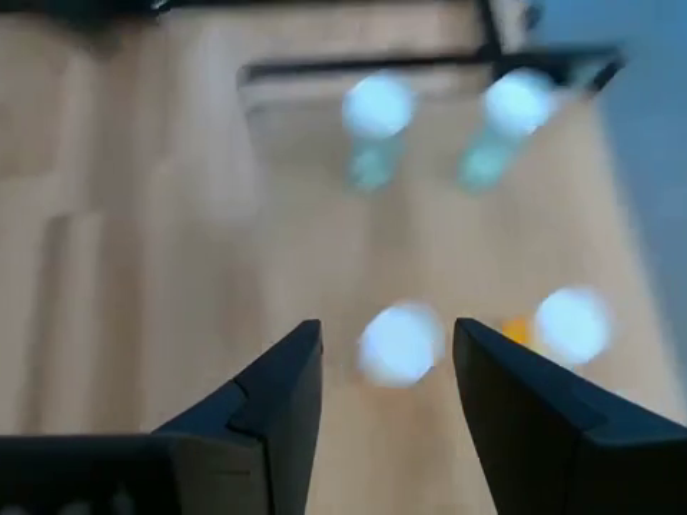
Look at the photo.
Distance of the white cap at [378, 105] from the lens?
A: 79.8 cm
B: 39.4 cm
C: 19.5 cm
C
How far up or down in the gripper frame must the TCP shift to be aligned with the white cap at [378, 105]?
A: down: 4.7 cm
B: up: 4.7 cm
B
